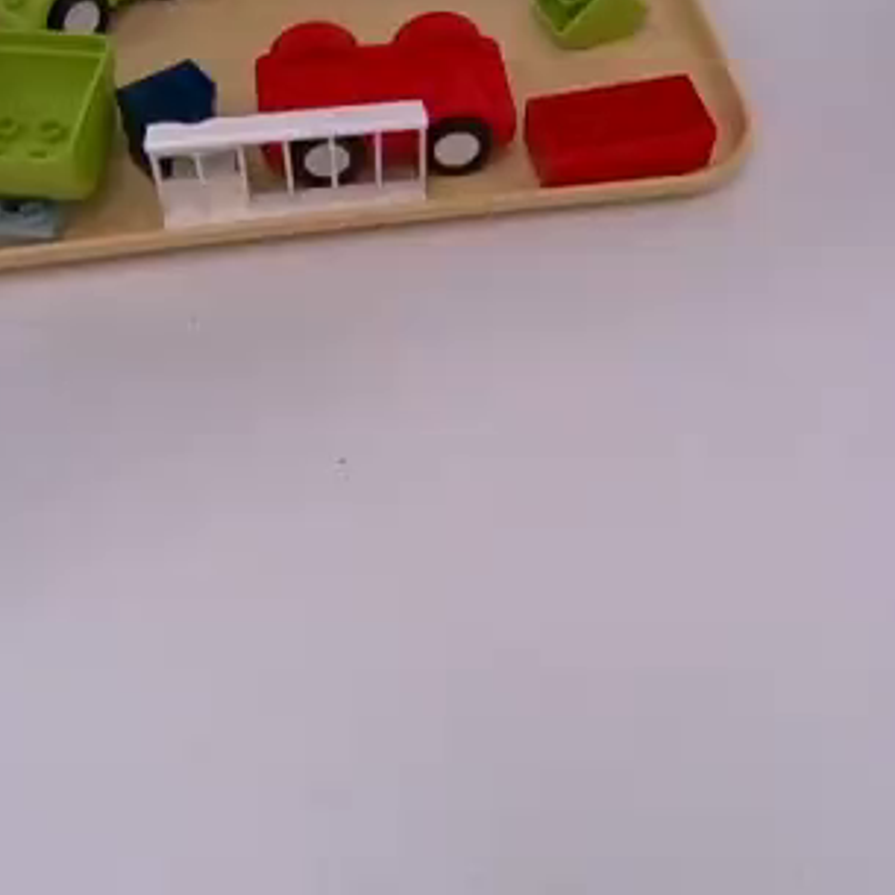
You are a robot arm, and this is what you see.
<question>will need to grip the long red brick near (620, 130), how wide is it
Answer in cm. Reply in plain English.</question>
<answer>Side to side, the width of the long red brick near (620, 130) is about 3.6 centimetres.</answer>
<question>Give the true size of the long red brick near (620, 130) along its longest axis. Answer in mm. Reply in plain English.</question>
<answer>End to end, the long red brick near (620, 130) spans about 69 millimetres.</answer>
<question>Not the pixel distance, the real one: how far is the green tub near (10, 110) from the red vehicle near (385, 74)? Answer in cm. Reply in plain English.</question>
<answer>The direct distance between the green tub near (10, 110) and the red vehicle near (385, 74) works out to 13.9 centimetres.</answer>
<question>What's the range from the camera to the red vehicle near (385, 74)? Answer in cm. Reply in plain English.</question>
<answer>Relative to the camera, the red vehicle near (385, 74) sits at a depth of 42.9 centimetres.</answer>
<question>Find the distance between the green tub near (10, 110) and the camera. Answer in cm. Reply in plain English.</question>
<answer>The camera is separated from the green tub near (10, 110) by 42.3 centimetres.</answer>
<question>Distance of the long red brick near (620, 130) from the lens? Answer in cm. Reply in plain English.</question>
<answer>From where the picture was taken, the long red brick near (620, 130) is about 42.1 centimetres away.</answer>
